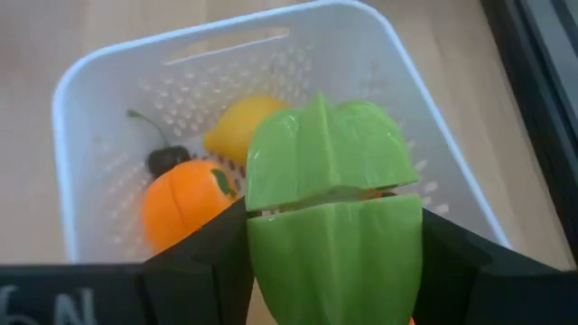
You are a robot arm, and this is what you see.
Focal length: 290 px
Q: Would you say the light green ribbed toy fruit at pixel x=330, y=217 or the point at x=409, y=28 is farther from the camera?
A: point at x=409, y=28
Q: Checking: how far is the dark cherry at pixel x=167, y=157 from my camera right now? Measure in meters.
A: 0.172
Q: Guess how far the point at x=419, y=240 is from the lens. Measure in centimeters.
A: 7.6
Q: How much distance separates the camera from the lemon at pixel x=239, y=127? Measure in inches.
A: 6.3
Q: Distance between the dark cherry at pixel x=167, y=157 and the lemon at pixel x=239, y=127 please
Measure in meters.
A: 0.049
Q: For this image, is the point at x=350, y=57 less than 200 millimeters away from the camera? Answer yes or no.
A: yes
